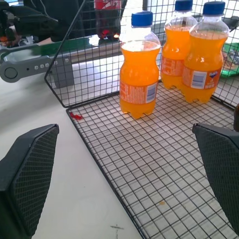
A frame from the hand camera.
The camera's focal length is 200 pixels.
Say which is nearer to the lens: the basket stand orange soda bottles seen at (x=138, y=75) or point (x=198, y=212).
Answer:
point (x=198, y=212)
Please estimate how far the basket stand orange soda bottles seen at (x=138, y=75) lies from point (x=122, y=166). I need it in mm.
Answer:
134 millimeters
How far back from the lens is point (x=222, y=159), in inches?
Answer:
3.1 inches
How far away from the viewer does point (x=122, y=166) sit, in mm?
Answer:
262 millimeters
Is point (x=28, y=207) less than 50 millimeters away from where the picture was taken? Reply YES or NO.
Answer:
NO
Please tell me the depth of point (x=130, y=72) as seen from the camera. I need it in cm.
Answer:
29.5 centimeters
